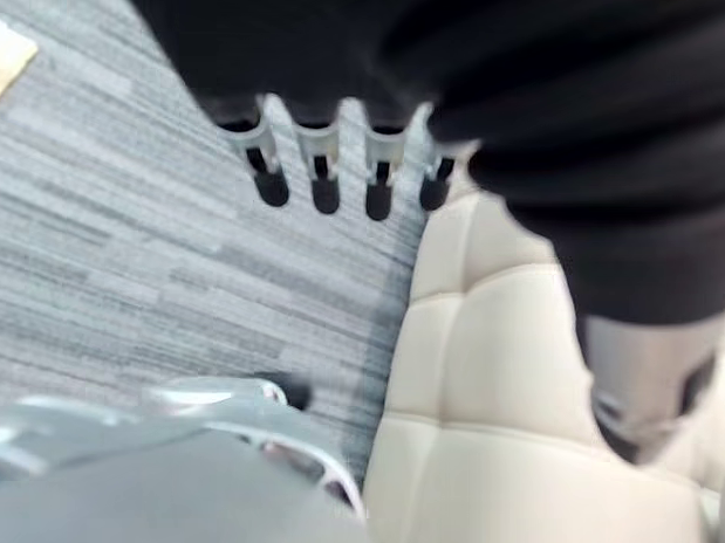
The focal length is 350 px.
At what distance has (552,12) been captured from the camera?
62mm

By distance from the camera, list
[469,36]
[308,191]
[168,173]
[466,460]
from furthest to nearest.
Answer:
[308,191]
[168,173]
[466,460]
[469,36]

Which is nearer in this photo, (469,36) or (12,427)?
(469,36)

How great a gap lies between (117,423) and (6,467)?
0.156 feet

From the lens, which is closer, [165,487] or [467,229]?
[165,487]

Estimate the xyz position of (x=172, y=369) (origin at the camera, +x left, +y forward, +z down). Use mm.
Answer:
(271, 511, 141)

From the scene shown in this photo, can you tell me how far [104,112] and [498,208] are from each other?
613 mm

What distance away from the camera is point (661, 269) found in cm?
8.7

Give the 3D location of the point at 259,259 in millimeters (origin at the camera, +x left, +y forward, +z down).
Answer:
(175, 607, -20)

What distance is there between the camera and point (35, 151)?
51.8 centimetres

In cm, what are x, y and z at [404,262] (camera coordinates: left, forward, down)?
(-8.8, 72.9, -1.7)

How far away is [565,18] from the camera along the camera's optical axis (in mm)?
62

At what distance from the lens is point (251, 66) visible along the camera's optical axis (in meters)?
0.067

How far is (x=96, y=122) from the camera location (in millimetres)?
561

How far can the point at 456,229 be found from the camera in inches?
22.82

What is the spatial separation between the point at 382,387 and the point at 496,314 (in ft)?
0.999

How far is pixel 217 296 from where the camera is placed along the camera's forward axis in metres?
0.563

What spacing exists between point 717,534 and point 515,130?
1.836 feet

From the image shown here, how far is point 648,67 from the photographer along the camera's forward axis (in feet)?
0.202

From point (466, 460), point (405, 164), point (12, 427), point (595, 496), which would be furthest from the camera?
point (405, 164)

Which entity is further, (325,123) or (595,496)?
(595,496)

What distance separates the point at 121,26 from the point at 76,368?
55.3 centimetres

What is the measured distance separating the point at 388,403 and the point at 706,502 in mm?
387
